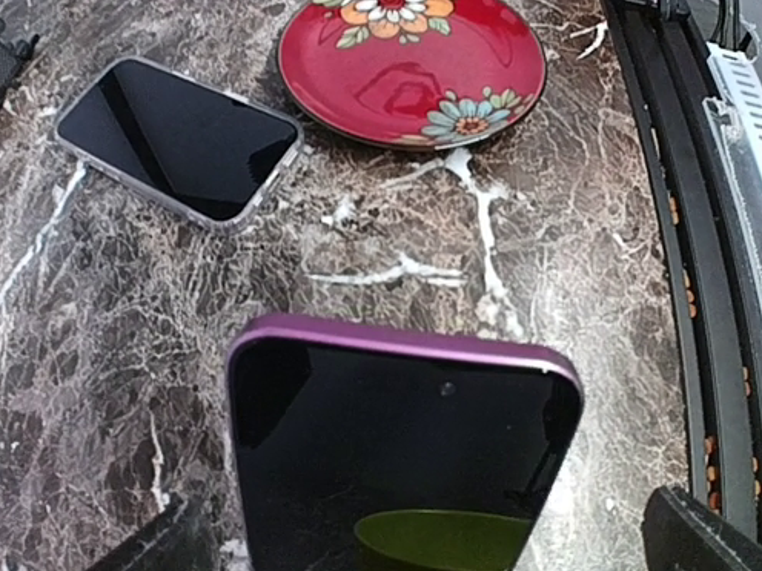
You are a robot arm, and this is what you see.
Toward the purple phone at (403,479), the flat grey phone at (175,137) must move in the image in this vertical direction: down.
Horizontally in the image, the flat grey phone at (175,137) is, relative to the red plate at (410,56), to the left.
In this photo, the way the flat grey phone at (175,137) must go, left or right, to reach the purple phone at (403,479) is right.
the on-screen vertical direction for getting the red plate at (410,56) to the purple phone at (403,479) is down
With the red plate at (410,56) as reference, camera depth of the purple phone at (403,479): closer.
the flat grey phone at (175,137) is the destination; in depth from the camera, the purple phone at (403,479) goes farther
